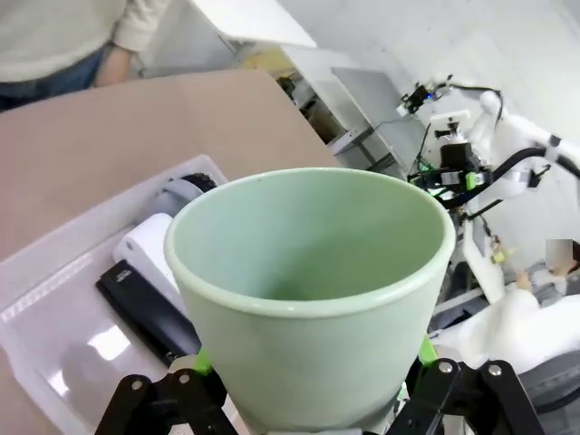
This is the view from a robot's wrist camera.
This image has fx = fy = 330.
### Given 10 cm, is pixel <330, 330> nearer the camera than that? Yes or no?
Yes

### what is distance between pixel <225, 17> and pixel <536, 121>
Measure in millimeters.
Around 2617 mm

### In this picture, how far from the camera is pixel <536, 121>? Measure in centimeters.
Around 210.7 cm

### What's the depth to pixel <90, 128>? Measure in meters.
Around 0.354 m

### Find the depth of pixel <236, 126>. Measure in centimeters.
Around 56.2 cm

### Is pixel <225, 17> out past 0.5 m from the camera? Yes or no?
Yes

